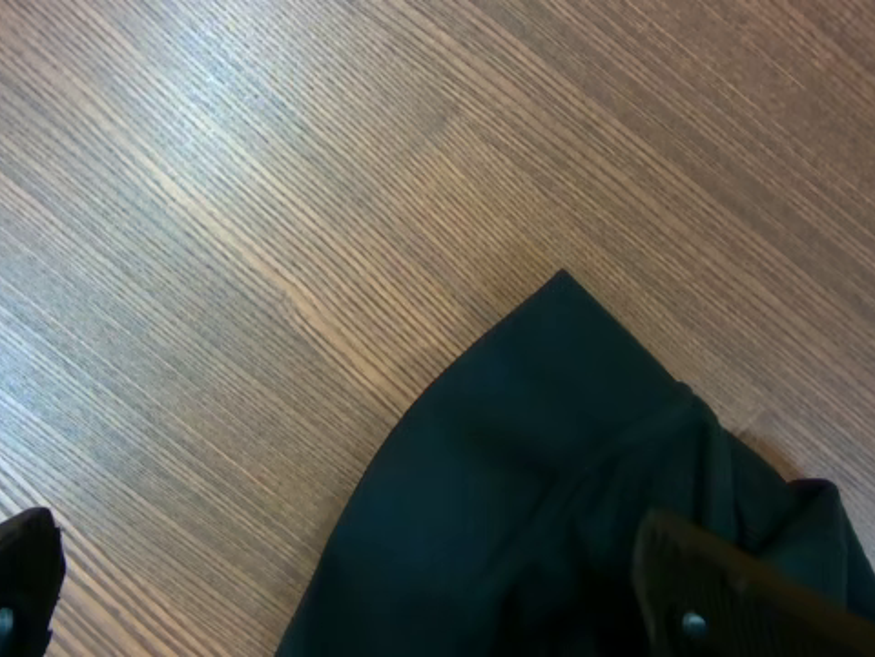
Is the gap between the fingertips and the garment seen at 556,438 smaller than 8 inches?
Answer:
yes
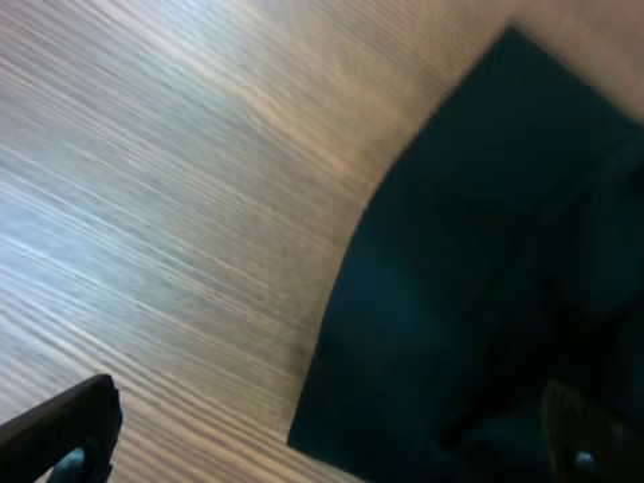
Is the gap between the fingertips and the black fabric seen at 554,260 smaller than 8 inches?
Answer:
yes
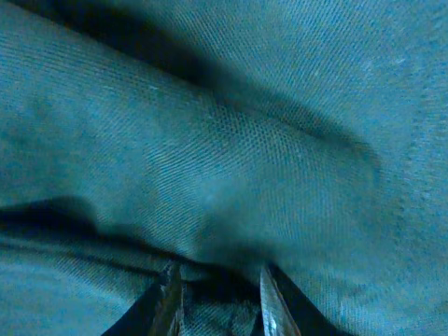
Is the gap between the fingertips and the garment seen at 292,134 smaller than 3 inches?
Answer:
yes
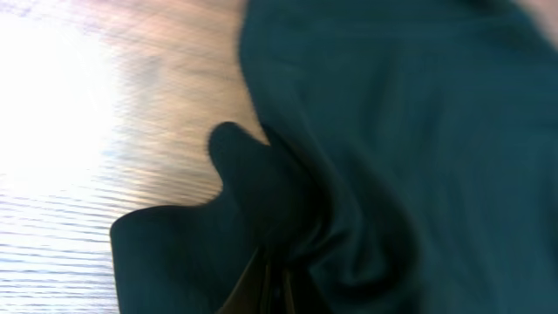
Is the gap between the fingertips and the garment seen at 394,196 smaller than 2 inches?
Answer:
no
